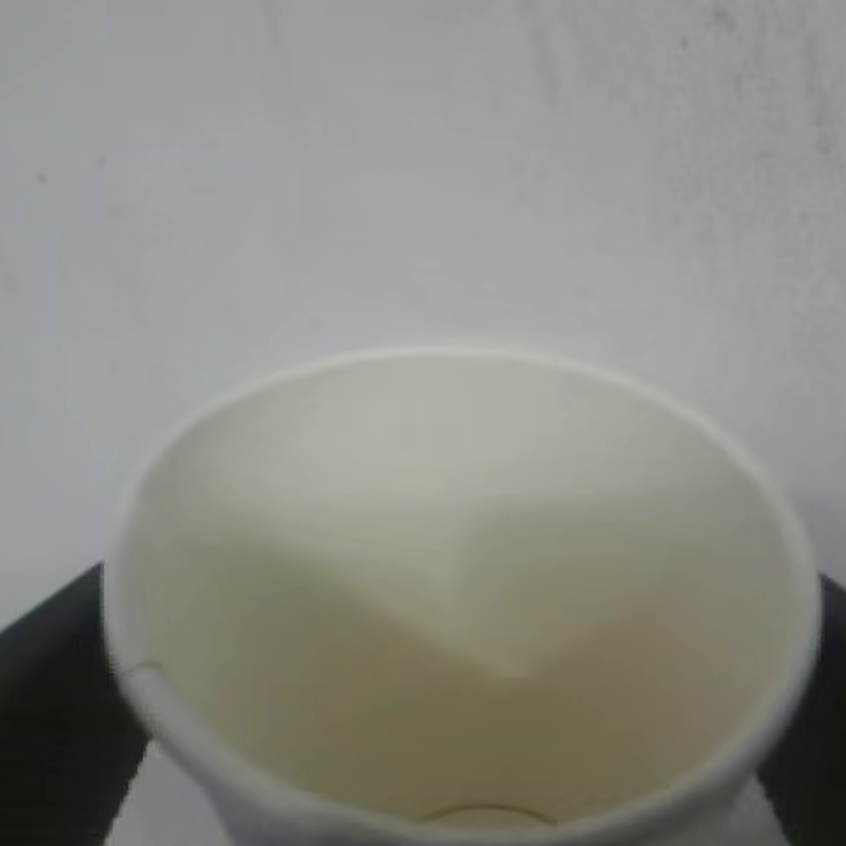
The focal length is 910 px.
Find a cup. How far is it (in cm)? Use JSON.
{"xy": [437, 524], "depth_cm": 14.8}
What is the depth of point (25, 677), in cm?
8.7
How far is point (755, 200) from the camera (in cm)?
14.5
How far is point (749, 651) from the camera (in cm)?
11.6
